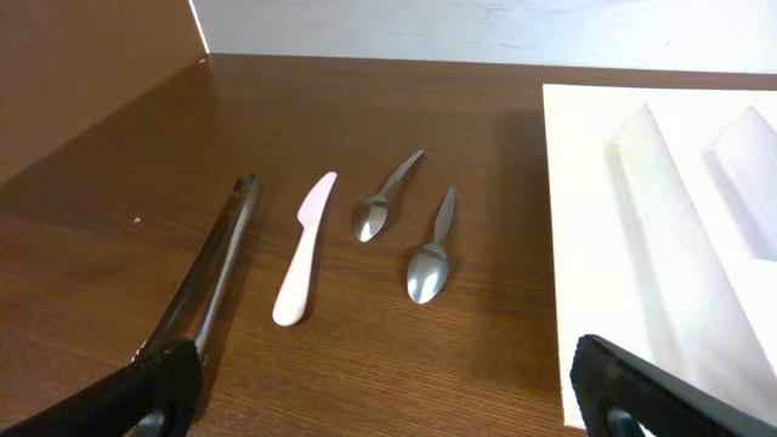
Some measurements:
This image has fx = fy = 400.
Do you know how far the fingertips are from the pink plastic knife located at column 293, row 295 (cm)? 19.4 cm
At what distance from the camera does the large metal spoon located at column 427, row 271 appear (cm)? 27.3 cm
How much do the fingers need to go left or right to get in line with the large metal spoon located at column 427, row 271 (cm)? right 2.7 cm
